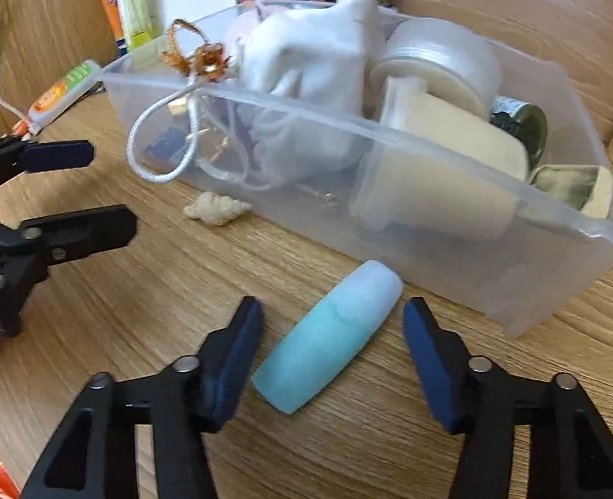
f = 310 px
What is the direct line distance between the surface at <567, 121> and the surface at <298, 485>? Use centimetres. Leave out the unit.
=> 20.5
what's the real distance the surface at <85, 353> to the surface at <77, 154>
Use centimetres. Leave out the unit.
=> 12.8
Estimate how far from the lens the surface at <77, 154> is. Use centimetres. Leave out the unit.
=> 15.8
depth from camera for the surface at <208, 99>
Use centimetres. Leave out the unit.
=> 10.0
Looking at this photo, what's the depth of the surface at <85, 353>? Use centimetres. Leave out the unit.
=> 11.8
Depth to the surface at <567, 121>, please. Use centimetres. Leave out the unit.
=> 10.4
Work out how far the surface at <427, 454> is from the camera's viewpoint. Use centimetres. Leave out the unit.
=> 9.4
